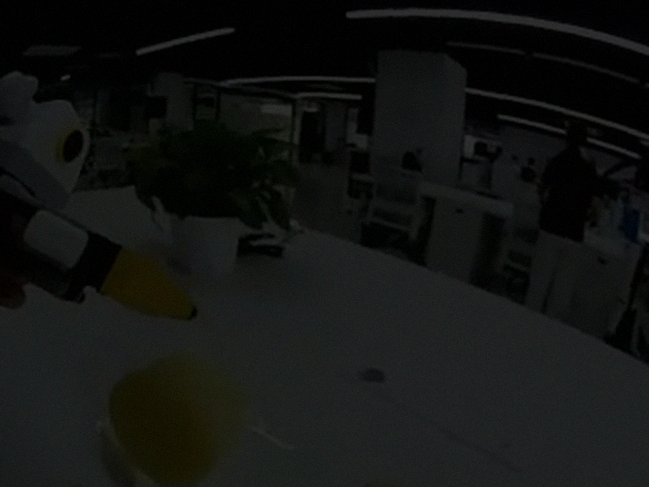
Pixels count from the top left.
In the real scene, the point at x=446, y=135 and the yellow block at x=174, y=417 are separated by 577 centimetres, point to point.
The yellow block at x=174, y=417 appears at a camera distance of 19 centimetres.
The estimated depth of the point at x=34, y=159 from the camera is 20 centimetres.
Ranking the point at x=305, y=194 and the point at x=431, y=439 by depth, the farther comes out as the point at x=305, y=194.
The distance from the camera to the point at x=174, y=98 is 573 centimetres.
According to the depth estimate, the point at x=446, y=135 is 544 centimetres from the camera.
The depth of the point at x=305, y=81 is 583 centimetres.
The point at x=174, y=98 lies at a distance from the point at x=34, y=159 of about 628 centimetres.
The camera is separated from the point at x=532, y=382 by 61 centimetres.
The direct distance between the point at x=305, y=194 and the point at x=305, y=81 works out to 184 centimetres.
